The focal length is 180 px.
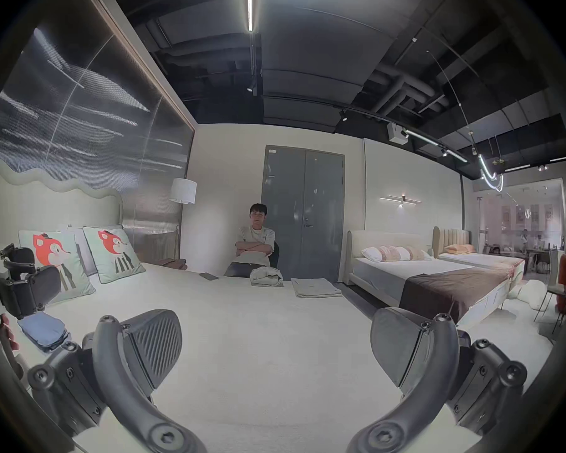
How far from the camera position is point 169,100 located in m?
1.731

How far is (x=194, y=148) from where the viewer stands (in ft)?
8.982

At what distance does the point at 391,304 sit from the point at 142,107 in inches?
139.12

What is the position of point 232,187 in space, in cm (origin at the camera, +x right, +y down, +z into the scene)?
(-82.0, -63.1, 279.7)

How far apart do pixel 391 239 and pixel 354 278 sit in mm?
1033

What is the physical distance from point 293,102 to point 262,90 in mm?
509

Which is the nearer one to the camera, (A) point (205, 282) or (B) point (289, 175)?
(A) point (205, 282)

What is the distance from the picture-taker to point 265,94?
206.4 centimetres

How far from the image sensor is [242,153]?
9.275 ft

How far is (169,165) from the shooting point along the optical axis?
217.4cm

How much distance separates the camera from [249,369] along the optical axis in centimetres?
39.0

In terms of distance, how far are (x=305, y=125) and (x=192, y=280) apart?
117.41 inches

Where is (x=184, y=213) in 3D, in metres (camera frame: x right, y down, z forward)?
(-1.645, -0.223, 2.673)

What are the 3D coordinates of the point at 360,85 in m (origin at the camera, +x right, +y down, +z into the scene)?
(1.007, -1.786, 1.652)

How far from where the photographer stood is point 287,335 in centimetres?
59.0

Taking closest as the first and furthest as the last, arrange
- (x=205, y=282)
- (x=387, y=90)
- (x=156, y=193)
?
1. (x=205, y=282)
2. (x=156, y=193)
3. (x=387, y=90)

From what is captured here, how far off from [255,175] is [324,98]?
1.626 meters

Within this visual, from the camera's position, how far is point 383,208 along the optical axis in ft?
9.932

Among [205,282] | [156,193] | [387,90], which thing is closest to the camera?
[205,282]

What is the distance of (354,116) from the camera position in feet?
9.976

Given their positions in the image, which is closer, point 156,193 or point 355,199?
point 156,193

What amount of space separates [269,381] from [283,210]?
2627mm
